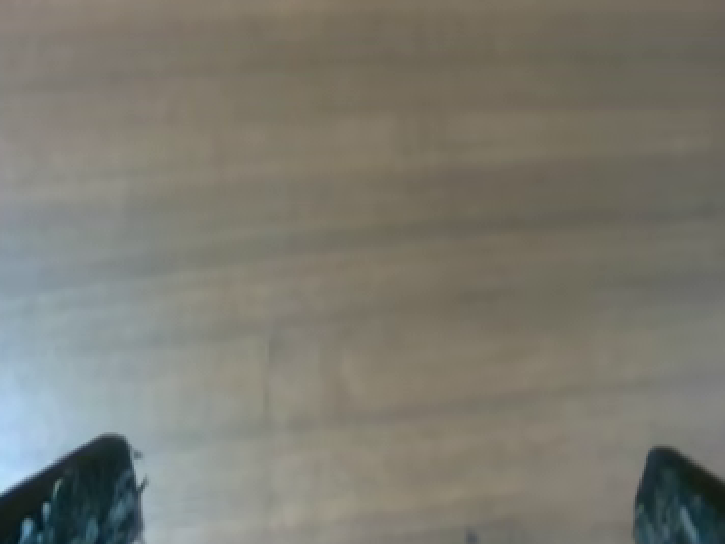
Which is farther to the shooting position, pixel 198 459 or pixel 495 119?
pixel 495 119

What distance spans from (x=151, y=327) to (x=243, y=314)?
4.8cm

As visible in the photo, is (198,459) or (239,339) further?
(239,339)

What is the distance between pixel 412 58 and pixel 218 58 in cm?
13.0

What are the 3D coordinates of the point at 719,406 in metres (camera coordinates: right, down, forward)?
(0.192, 0.072, 0.348)

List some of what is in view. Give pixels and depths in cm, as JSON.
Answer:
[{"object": "brown wooden table", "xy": [396, 180], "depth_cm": 40.2}]

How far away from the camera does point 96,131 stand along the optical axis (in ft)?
1.341

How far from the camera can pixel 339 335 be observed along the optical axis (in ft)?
1.171

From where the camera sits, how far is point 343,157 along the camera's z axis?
407mm

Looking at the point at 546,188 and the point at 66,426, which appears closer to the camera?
the point at 66,426

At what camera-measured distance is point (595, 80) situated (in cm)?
44.5

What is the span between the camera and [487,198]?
0.399 metres

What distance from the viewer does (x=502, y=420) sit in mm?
340

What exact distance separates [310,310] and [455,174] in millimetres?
126

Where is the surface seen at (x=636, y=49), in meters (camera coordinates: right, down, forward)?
(0.199, -0.161, 0.461)

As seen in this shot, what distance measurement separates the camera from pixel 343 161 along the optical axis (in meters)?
0.406

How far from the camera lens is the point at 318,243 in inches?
14.99

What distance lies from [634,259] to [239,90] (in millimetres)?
269
